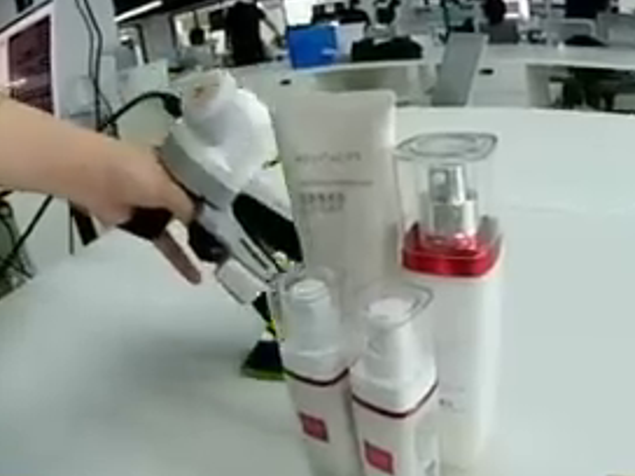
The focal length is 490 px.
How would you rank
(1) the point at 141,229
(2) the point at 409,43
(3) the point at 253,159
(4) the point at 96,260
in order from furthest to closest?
(2) the point at 409,43, (4) the point at 96,260, (1) the point at 141,229, (3) the point at 253,159

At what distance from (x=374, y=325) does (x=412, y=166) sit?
0.212 feet

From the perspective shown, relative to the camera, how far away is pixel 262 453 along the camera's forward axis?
26.8cm

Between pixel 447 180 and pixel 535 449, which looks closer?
pixel 447 180

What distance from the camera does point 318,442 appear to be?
0.215 meters

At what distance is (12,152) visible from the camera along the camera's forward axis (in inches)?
10.61

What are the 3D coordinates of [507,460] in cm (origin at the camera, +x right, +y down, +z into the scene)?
(10.2, 11.8, 23.0)

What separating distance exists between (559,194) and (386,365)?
1.529 ft

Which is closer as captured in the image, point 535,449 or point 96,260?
point 535,449

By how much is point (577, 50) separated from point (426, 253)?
308.5 centimetres

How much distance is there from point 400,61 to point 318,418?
8.413 feet

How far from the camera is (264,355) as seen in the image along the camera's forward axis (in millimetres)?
352

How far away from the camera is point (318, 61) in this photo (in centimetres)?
283.8

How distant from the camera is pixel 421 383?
17.5 centimetres

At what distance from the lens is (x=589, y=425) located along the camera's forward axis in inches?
9.32

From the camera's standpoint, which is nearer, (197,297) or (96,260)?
(197,297)

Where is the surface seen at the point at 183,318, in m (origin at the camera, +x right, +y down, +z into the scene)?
(-0.121, 0.071, 0.428)

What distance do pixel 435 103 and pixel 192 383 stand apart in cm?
206.6

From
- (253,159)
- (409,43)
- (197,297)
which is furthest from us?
(409,43)

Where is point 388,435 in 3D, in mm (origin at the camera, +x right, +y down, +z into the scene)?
(28, 76, 179)

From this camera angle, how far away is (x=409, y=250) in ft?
0.636

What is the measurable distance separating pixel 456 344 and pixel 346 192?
0.261 ft

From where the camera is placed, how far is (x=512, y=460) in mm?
229
